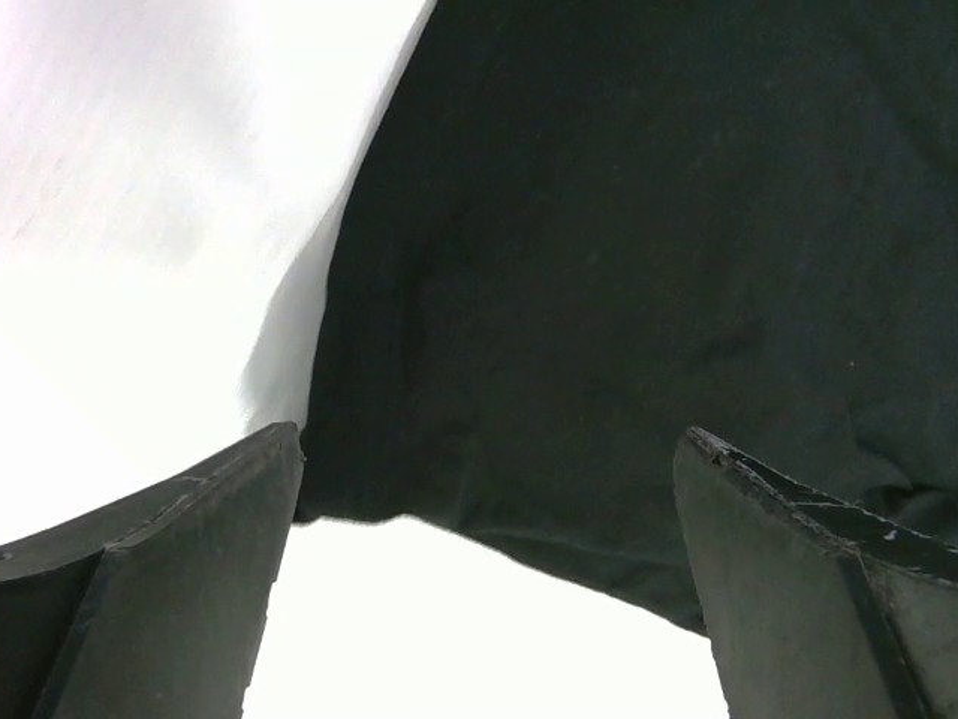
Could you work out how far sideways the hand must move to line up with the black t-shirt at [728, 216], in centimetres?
Right 10.0 centimetres
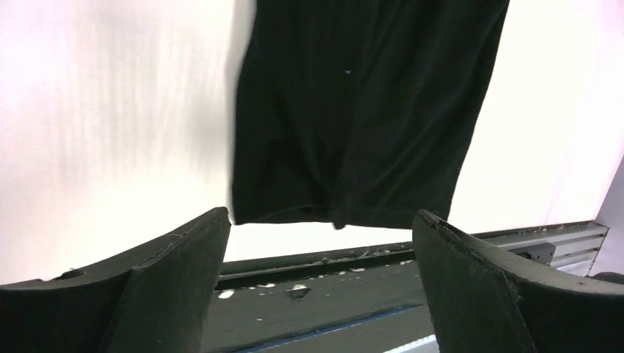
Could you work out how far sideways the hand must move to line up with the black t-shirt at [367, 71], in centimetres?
Right 3.7 centimetres
